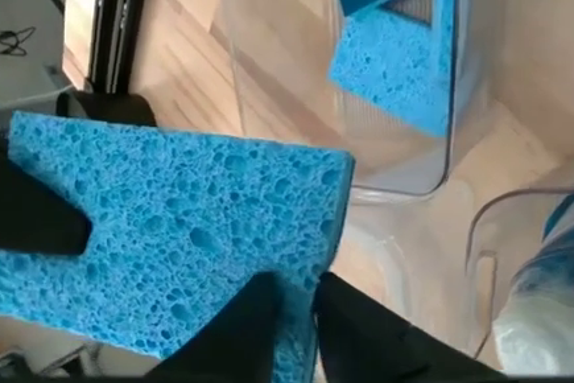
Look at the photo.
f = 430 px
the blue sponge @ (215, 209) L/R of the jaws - left
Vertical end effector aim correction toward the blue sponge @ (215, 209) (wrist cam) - up
